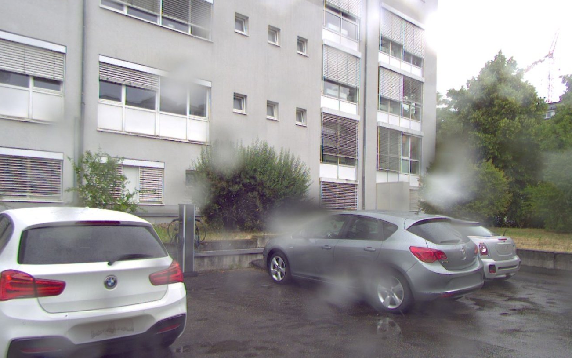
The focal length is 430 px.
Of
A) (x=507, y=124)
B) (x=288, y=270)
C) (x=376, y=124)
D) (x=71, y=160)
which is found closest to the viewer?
(x=288, y=270)

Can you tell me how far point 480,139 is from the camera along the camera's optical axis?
32433mm

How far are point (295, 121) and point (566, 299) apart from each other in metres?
12.5

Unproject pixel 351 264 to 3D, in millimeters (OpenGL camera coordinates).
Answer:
(1058, -1331, -6953)

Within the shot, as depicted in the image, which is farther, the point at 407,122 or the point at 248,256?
the point at 407,122

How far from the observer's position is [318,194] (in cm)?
2031

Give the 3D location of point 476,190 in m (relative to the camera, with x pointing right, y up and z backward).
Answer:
(8.86, -0.52, -20.61)

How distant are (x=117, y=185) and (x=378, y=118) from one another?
15.5 m

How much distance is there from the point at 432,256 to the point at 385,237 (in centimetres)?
72

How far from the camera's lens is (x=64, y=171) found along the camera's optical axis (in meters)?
12.8

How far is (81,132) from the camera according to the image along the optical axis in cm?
1318

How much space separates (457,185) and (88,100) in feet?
51.7

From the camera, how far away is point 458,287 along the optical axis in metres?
6.38

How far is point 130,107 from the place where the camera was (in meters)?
14.4

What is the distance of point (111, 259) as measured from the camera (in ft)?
11.6

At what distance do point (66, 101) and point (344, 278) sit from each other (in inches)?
404

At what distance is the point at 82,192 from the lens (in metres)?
11.4

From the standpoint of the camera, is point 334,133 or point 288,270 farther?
point 334,133

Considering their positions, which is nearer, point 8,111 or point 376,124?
point 8,111

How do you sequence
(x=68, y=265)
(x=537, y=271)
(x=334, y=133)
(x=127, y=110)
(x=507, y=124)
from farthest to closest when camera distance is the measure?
1. (x=507, y=124)
2. (x=334, y=133)
3. (x=127, y=110)
4. (x=537, y=271)
5. (x=68, y=265)

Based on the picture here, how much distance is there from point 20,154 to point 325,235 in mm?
9626

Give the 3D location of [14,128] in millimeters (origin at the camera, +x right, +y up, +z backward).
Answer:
(-7638, 1375, -11966)

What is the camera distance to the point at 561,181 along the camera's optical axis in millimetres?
16840
